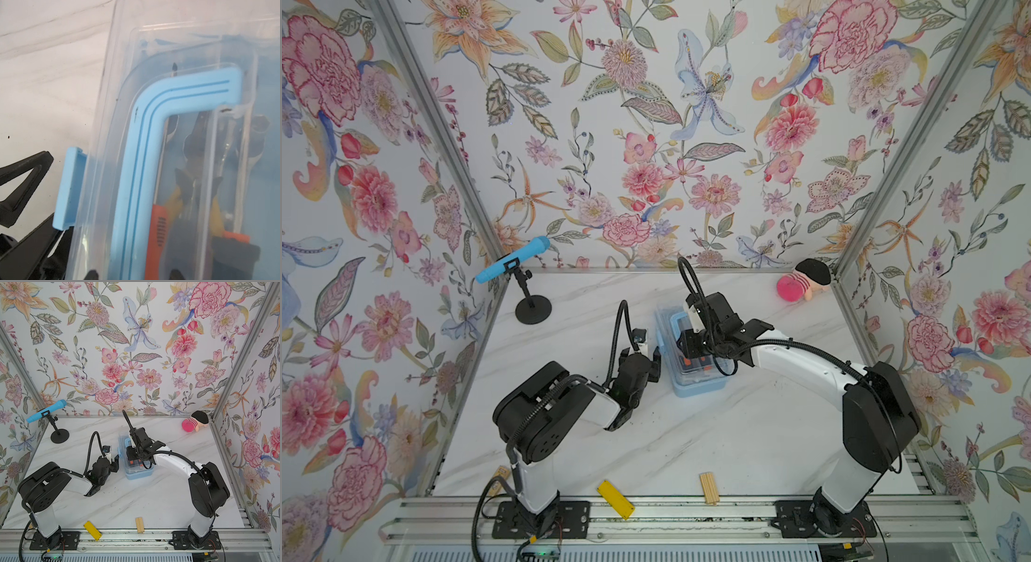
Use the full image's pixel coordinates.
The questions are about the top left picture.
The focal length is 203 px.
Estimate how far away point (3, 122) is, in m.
0.30
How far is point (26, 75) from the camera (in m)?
0.31
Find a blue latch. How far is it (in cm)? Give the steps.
Location: (68, 192)
Edge pixels: (59, 187), (80, 191)
Apparent span = √((80 − 59)² + (191 − 187)²) = 21 px
Actual span ≈ 1.4 cm
Distance from the camera = focal length × actual span ÷ apparent span = 203 × 1.4 ÷ 21 = 13.5 cm
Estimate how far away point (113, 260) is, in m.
0.11
